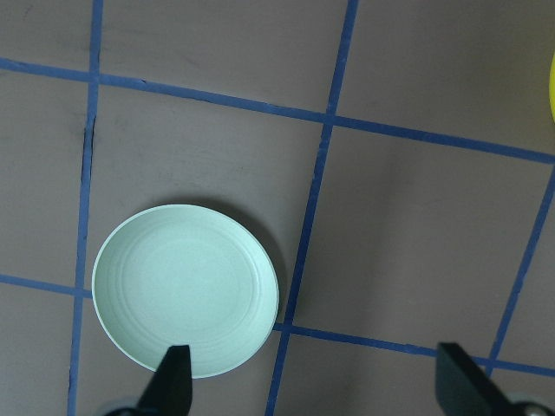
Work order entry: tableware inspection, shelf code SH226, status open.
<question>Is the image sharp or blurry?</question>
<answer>The image is reasonably sharp, with the grid lines clearly visible.</answer>
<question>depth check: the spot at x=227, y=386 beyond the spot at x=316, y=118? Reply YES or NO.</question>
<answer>YES.</answer>
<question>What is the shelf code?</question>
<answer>The shelf code is SH226.</answer>
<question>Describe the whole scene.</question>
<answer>A pale, round, empty plate lies on a grey surface marked with a grid of dark blue lines. Part of a yellow object shows at the right edge near the top. Dark gripper tips reach in from the bottom of the view.</answer>
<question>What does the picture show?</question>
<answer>It shows an empty pale plate on a grey surface with blue grid lines, seen from above with dark gripper tips at the bottom.</answer>
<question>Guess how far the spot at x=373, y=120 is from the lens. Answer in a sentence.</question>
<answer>The distance between the lens and the spot at x=373, y=120 is 40.6cm.</answer>
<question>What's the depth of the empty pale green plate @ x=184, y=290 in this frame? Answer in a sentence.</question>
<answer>Looking through the camera, the empty pale green plate @ x=184, y=290 is about 45.0cm away.</answer>
